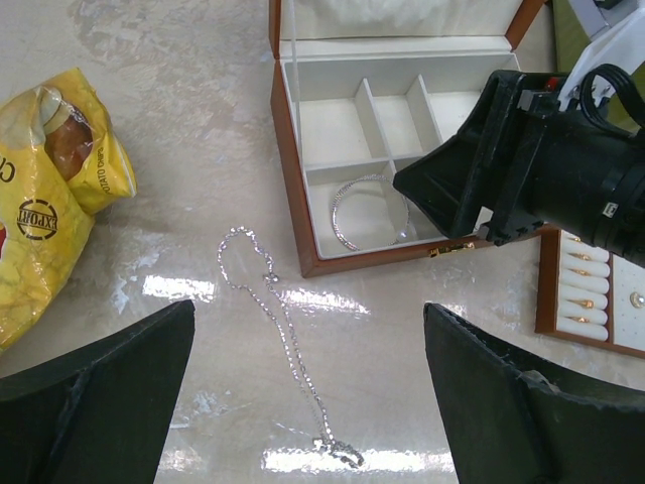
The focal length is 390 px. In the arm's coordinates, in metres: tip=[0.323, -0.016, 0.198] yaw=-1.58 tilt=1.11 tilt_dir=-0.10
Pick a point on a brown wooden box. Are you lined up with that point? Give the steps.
Brown wooden box: at (626, 279)
Going straight down, the gripper lands at: (275, 331)
Gap right in the image ≈ 0.337 m
Gap up in the image ≈ 0.049 m
Image right, in the arm's axes = (cos(yaw), sin(yaw)) = (cos(-1.58), sin(-1.58)) = (-0.009, -1.000)
Image up, in the arm's axes = (-sin(yaw), cos(yaw)) = (1.000, -0.009)
Move = gap right × image right + gap up × image up = 0.337 × (-0.009, -1.000) + 0.049 × (1.000, -0.009) = (0.046, -0.337) m
New position = tip + move = (0.323, -0.016) + (0.046, -0.337) = (0.369, -0.353) m
Length of the move = √(0.046² + (-0.337)²) = 0.340 m
Lined up (within 0.02 m)? 0.340 ≥ 0.02, so no
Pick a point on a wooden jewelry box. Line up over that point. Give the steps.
Wooden jewelry box: at (377, 83)
Going straight down, the gripper lands at: (275, 331)
Gap right in the image ≈ 0.085 m
Gap up in the image ≈ 0.227 m
Image right, in the arm's axes = (cos(yaw), sin(yaw)) = (cos(-1.58), sin(-1.58)) = (-0.009, -1.000)
Image up, in the arm's axes = (-sin(yaw), cos(yaw)) = (1.000, -0.009)
Move = gap right × image right + gap up × image up = 0.085 × (-0.009, -1.000) + 0.227 × (1.000, -0.009) = (0.226, -0.087) m
New position = tip + move = (0.323, -0.016) + (0.226, -0.087) = (0.549, -0.103) m
Length of the move = √(0.226² + (-0.087)²) = 0.242 m
Lined up to begin with (within 0.02 m)? 0.242 ≥ 0.02, so no
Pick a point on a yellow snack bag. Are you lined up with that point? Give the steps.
Yellow snack bag: at (66, 168)
Going straight down, the gripper lands at: (275, 331)
Gap right in the image ≈ -0.145 m
Gap up in the image ≈ 0.100 m
Image right, in the arm's axes = (cos(yaw), sin(yaw)) = (cos(-1.58), sin(-1.58)) = (-0.009, -1.000)
Image up, in the arm's axes = (-sin(yaw), cos(yaw)) = (1.000, -0.009)
Move = gap right × image right + gap up × image up = -0.145 × (-0.009, -1.000) + 0.100 × (1.000, -0.009) = (0.101, 0.144) m
New position = tip + move = (0.323, -0.016) + (0.101, 0.144) = (0.424, 0.128) m
Length of the move = √(0.101² + 0.144²) = 0.176 m
Lined up (within 0.02 m)? 0.176 ≥ 0.02, so no
